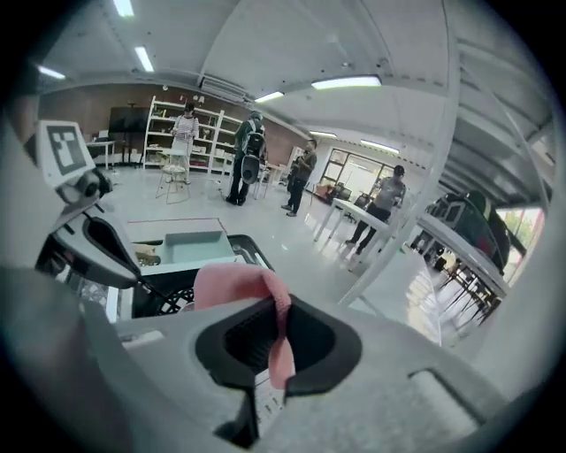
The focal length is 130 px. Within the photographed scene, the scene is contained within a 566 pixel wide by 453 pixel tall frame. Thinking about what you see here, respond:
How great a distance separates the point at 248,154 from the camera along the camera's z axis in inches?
76.88

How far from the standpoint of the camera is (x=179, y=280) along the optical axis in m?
0.203

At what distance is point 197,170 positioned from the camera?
3491 millimetres

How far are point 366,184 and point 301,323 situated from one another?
18.869 ft

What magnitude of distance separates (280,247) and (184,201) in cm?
174.2

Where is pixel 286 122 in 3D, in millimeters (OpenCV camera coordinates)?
(61, -4072, 4360)

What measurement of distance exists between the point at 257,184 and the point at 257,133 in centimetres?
131.9

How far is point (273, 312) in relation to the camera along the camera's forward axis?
86 millimetres

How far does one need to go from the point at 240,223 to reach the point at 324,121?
4.383m

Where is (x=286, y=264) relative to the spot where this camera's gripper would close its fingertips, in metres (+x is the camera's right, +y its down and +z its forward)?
(0.025, 0.367, 1.367)

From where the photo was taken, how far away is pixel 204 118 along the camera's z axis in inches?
118.48

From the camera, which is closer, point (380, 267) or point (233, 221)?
point (380, 267)

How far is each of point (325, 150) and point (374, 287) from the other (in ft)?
21.125

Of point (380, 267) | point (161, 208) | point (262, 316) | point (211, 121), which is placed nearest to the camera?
point (262, 316)

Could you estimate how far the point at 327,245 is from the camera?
2198 millimetres

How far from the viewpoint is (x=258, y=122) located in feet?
5.948

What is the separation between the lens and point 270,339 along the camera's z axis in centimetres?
8.5

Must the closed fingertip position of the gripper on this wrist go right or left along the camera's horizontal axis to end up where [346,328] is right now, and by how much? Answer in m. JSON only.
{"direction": "right", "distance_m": 0.039}

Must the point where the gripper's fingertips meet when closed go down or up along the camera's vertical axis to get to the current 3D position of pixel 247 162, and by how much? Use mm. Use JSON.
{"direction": "up", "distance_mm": 1113}

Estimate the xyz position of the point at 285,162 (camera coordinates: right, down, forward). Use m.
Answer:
(0.030, -2.833, 5.406)

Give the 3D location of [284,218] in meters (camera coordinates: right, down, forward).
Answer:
(-0.004, -0.172, 2.550)

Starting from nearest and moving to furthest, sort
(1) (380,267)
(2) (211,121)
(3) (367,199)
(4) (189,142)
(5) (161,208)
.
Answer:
(1) (380,267), (5) (161,208), (4) (189,142), (2) (211,121), (3) (367,199)

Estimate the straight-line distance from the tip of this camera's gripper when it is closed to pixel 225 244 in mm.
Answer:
361

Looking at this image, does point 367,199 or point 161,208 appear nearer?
point 161,208

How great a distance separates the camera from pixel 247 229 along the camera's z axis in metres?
1.818

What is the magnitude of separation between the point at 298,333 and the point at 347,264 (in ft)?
6.844

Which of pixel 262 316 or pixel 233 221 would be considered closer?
pixel 262 316
